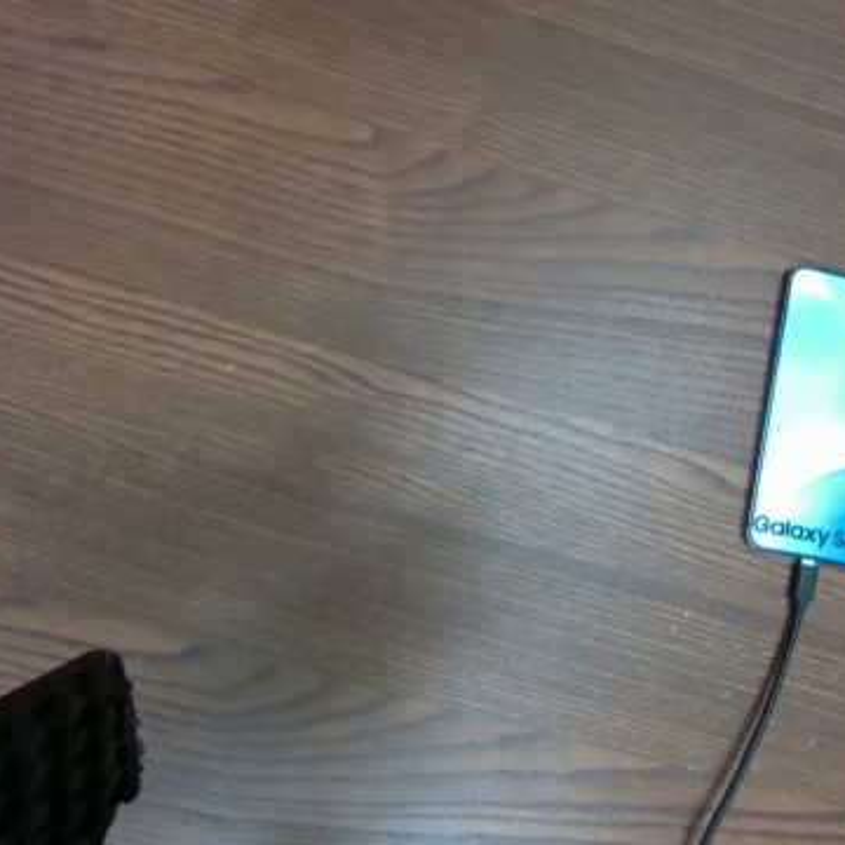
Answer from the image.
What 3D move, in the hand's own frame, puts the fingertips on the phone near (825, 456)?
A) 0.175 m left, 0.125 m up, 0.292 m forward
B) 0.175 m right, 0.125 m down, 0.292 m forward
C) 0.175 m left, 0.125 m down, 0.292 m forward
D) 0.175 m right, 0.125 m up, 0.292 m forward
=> B
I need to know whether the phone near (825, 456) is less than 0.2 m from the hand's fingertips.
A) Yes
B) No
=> B
